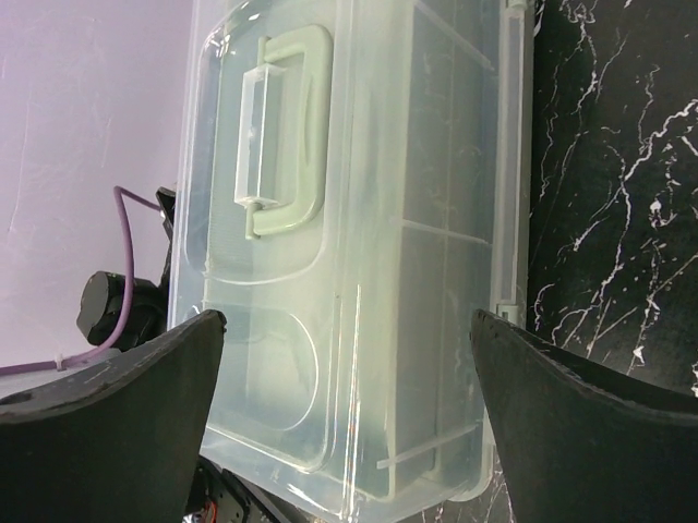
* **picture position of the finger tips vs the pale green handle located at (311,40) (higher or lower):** Lower.
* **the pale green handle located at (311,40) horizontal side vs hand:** Left.
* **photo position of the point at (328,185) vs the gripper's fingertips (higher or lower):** Higher.
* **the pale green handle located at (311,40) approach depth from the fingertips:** 16.0 cm.
